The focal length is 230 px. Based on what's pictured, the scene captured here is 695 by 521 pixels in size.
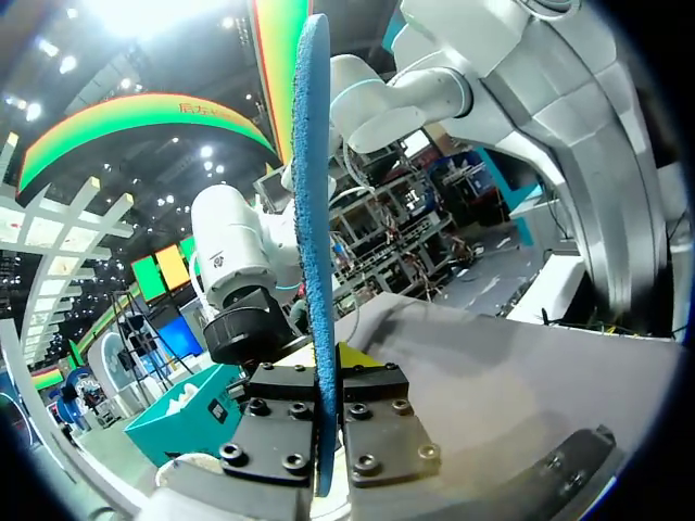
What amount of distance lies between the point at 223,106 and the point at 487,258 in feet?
18.148

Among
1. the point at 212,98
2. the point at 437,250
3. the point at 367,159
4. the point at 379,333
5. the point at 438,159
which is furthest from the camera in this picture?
the point at 438,159

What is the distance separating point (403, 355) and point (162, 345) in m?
5.829

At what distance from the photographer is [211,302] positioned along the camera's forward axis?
242 mm

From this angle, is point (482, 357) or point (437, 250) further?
point (437, 250)

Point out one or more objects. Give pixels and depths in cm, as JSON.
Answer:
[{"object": "insole", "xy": [315, 217], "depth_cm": 6.6}]

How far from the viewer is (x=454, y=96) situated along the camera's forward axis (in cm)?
32.0

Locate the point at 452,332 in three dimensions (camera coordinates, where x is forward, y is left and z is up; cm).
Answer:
(39.6, -22.2, -14.3)

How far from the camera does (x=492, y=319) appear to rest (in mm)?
340

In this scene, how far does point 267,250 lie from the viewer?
32.9cm

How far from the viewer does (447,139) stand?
4.378 metres

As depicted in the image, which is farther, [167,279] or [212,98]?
[167,279]

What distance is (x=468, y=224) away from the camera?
415.8 cm

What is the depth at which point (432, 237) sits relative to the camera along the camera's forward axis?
8.811ft

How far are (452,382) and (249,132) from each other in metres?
5.568

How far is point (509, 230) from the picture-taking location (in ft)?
8.767

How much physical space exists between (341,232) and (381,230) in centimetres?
43.6

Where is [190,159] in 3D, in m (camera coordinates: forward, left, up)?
(4.079, 3.392, 2.299)
